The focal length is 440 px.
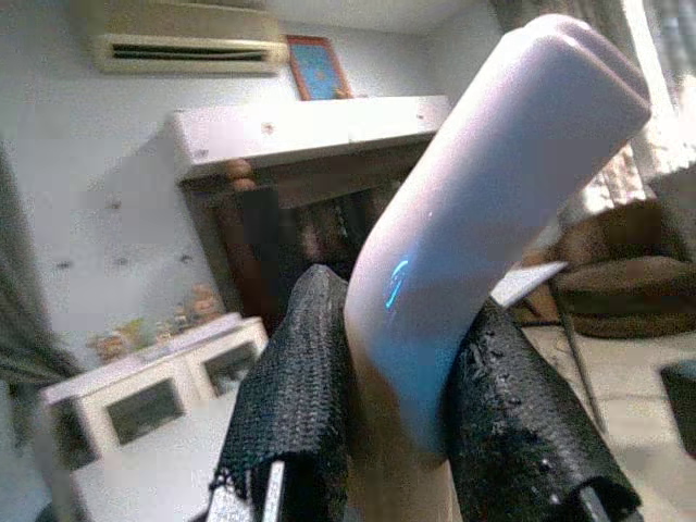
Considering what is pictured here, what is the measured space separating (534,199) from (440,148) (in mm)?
16

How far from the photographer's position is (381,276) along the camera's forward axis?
0.069m

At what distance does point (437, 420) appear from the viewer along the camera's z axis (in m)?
0.072

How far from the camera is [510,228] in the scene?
0.066m

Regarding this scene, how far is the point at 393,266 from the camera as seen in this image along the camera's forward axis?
67 millimetres

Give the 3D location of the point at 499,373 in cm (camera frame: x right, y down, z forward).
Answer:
(2.1, 1.6, 6.1)

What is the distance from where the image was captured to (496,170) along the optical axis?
0.207 ft

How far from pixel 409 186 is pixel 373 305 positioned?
20 mm

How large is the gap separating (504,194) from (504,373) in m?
0.025

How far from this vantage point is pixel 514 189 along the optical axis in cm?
6.4

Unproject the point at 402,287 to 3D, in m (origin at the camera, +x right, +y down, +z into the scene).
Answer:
(0.008, 0.005, 0.066)

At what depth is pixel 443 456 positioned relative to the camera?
3.01 inches

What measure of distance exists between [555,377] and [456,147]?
1.43 inches

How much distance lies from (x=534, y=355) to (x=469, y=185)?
0.089 ft

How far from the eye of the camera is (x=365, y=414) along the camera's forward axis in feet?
0.242

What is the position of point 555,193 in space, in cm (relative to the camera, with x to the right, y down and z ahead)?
(3.1, -0.9, 6.7)

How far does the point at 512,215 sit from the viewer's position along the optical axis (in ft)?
0.213
